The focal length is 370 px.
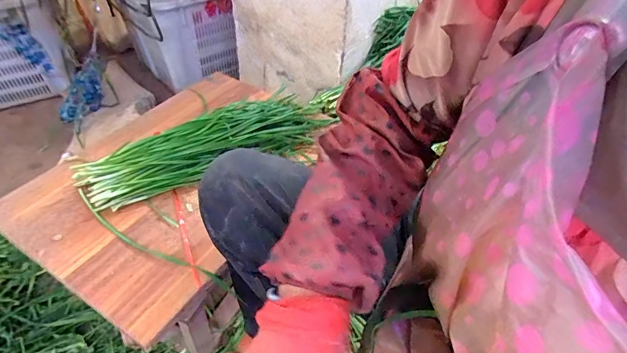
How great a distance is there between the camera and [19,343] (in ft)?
2.185

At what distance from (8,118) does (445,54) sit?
150.9cm

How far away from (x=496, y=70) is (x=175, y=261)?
48.8cm

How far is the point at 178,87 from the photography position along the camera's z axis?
1.286 m

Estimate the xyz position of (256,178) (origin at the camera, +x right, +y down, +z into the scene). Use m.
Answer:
(-0.069, 0.002, 0.451)

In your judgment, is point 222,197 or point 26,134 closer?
point 222,197

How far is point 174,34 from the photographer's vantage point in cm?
112.5

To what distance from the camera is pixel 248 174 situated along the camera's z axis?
1.490ft

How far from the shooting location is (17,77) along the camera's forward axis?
1234mm

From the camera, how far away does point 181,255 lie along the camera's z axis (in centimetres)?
55.9

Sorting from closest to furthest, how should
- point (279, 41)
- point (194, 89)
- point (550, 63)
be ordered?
point (550, 63), point (194, 89), point (279, 41)

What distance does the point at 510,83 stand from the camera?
21.7 centimetres

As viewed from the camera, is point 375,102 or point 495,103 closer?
point 495,103

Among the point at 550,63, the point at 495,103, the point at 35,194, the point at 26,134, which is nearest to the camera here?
the point at 550,63

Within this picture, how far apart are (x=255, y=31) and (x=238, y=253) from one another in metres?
0.801

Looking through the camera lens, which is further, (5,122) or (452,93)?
(5,122)

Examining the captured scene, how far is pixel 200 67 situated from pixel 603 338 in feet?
4.273

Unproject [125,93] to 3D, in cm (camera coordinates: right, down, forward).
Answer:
(-62.2, -27.5, 123.9)

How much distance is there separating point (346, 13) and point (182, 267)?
692mm

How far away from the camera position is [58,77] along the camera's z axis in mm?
1281

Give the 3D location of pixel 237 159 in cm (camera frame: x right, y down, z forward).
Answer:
(-9.6, -2.1, 47.2)

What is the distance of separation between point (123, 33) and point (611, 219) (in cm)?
157.8

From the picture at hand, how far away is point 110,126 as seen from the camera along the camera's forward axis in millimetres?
1112
